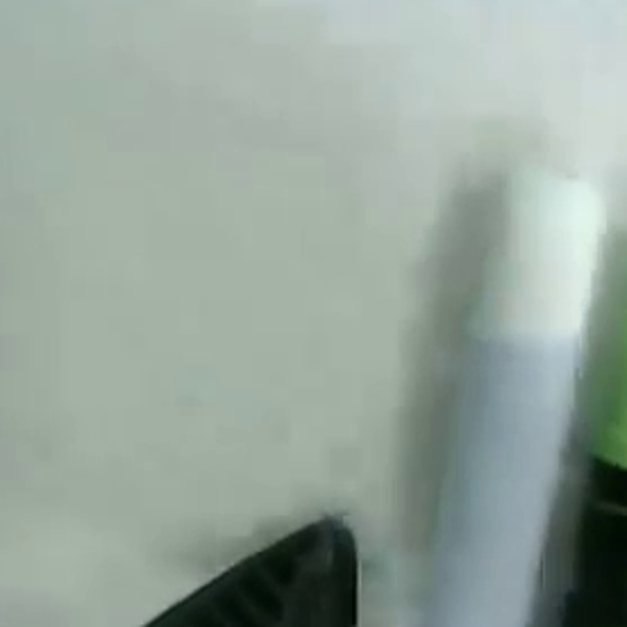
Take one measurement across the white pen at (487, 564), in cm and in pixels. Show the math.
Real size ≈ 1.2 cm
Edge pixels: (434, 555), (537, 574)
Size in pixels = √((537 − 434)² + (574 − 555)²) = 105 px
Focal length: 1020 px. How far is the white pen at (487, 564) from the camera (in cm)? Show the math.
Depth = focal length × real size / size in pixels = 1020 × 1.2 / 105 = 11.7 cm
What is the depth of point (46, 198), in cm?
11.3
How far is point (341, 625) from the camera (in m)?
0.125
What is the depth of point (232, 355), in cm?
11.9
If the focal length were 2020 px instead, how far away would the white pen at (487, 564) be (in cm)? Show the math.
Depth = focal length × real size / size in pixels = 2020 × 1.2 / 105 = 23.1 cm
